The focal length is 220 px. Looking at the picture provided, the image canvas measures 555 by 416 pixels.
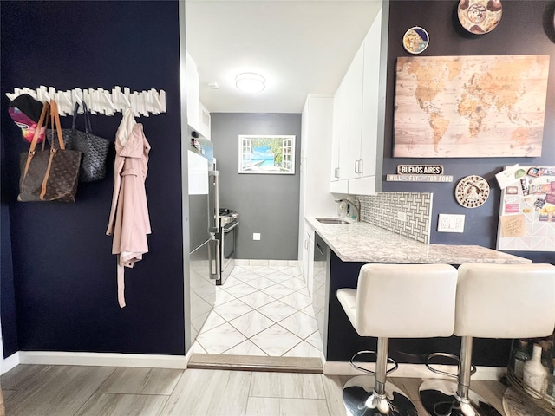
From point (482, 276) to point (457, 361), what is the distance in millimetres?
952

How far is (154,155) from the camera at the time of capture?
153 centimetres

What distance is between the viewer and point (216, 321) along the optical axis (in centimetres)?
219

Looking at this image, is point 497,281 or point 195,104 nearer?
point 497,281

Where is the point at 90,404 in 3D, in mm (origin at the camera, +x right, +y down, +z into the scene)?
(-1138, 1196, 1351)

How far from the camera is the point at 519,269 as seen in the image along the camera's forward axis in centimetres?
108

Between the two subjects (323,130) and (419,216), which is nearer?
(419,216)

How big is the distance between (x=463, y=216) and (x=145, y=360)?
2.49 metres

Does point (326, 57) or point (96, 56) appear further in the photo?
point (326, 57)

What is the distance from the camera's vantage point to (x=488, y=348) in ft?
5.16

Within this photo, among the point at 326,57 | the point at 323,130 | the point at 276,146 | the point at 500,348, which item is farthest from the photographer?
the point at 276,146

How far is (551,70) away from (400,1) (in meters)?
1.05

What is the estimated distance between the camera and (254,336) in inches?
77.5

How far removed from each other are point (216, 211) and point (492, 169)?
2497 mm

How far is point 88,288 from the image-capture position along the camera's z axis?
1603mm

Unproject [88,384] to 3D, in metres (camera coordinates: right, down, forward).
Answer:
(-1.27, 1.18, 1.49)

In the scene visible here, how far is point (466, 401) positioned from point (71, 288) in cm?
268

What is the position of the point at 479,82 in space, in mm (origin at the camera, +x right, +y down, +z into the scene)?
(1291, -799, 1414)

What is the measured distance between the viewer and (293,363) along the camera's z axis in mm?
1649

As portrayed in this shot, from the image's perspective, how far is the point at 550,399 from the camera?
130 centimetres

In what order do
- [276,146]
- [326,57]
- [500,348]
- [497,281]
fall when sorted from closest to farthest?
[497,281], [500,348], [326,57], [276,146]

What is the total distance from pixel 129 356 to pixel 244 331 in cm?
88

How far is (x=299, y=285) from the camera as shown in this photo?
3076mm
